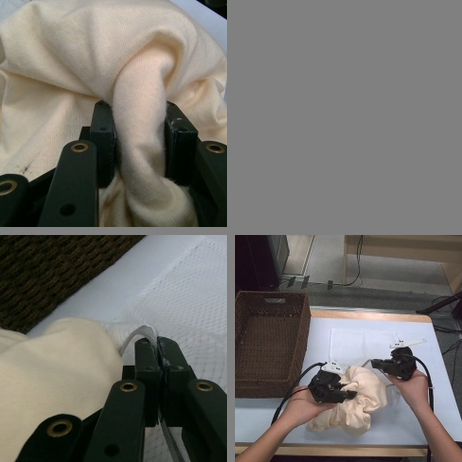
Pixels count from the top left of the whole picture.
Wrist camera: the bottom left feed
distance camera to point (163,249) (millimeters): 319
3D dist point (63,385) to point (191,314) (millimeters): 164
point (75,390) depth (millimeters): 176
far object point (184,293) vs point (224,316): point (184,293)
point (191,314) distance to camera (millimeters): 237
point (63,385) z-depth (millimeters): 174
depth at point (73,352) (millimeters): 184
